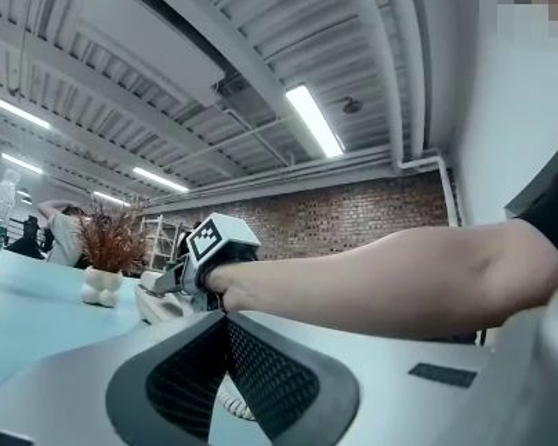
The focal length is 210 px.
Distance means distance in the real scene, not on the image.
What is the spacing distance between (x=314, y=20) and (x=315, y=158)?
2009 mm

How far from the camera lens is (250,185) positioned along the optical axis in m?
3.894

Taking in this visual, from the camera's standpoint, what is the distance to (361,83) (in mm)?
2164

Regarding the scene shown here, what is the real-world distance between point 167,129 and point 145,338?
10.533 ft

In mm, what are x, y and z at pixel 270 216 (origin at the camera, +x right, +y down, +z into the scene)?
(-171, -134, 4088)

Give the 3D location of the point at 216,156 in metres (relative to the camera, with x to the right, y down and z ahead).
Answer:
(-1.086, -1.181, 3.441)

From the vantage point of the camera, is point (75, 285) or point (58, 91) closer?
point (75, 285)

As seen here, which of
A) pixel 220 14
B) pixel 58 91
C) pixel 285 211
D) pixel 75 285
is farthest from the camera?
pixel 285 211

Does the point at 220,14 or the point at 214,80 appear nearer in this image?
the point at 220,14

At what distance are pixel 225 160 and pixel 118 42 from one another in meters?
2.636

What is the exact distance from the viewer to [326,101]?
2.468 meters

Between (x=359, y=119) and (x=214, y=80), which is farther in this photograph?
(x=359, y=119)

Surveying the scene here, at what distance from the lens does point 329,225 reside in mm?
3576

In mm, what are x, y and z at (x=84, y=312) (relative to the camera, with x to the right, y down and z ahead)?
(-360, 186, 278)

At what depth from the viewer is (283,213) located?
396.8 cm

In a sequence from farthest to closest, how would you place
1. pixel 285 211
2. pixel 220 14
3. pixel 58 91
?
pixel 285 211 → pixel 58 91 → pixel 220 14

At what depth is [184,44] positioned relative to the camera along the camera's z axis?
1288mm

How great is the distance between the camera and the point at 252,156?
12.048ft

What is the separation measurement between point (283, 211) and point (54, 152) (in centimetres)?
482.3

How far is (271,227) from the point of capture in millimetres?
4018

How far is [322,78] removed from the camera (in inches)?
83.54

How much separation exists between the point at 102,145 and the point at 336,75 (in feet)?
12.747

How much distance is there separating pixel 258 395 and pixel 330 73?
2712 mm
